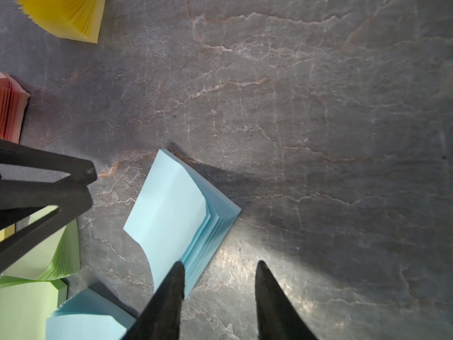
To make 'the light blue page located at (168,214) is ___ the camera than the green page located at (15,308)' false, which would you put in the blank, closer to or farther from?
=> Farther from
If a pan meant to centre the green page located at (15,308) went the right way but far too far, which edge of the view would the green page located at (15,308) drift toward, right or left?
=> Right
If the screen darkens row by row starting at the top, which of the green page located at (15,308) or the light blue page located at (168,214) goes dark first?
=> The light blue page
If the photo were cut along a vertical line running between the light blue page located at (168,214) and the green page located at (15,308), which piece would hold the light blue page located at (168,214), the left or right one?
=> Right
